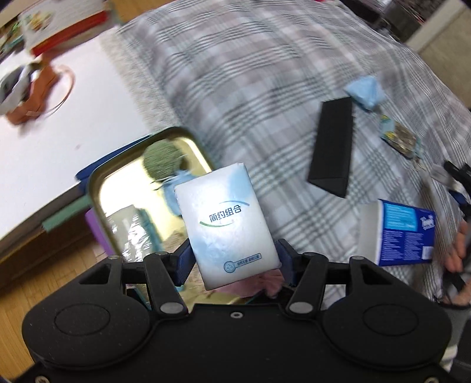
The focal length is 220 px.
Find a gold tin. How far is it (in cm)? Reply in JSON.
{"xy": [124, 200], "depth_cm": 31.8}
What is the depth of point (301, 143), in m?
0.324
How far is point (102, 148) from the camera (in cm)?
34.3
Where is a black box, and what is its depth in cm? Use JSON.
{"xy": [331, 147], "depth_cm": 29.4}
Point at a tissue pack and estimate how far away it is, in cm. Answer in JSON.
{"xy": [227, 224], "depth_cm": 11.9}
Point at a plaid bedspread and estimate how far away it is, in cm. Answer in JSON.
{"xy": [265, 88], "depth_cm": 33.3}
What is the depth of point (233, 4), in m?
0.383
